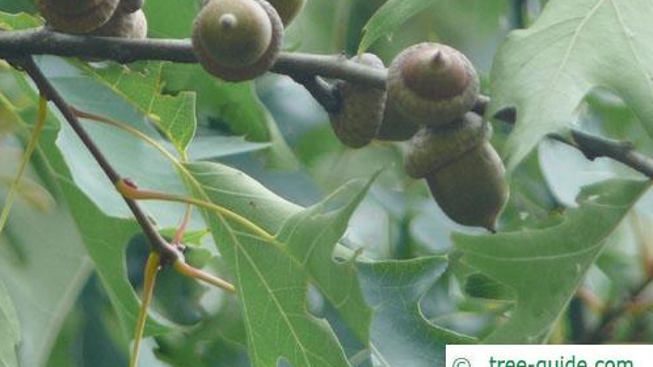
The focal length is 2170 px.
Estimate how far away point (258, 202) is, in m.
0.43
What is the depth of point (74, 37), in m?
0.41
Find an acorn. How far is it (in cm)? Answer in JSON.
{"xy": [460, 171], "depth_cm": 41.1}
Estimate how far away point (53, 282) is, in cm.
58.5
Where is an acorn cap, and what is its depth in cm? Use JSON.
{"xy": [358, 108], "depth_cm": 41.2}
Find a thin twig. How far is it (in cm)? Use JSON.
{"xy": [100, 157], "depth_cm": 42.4}
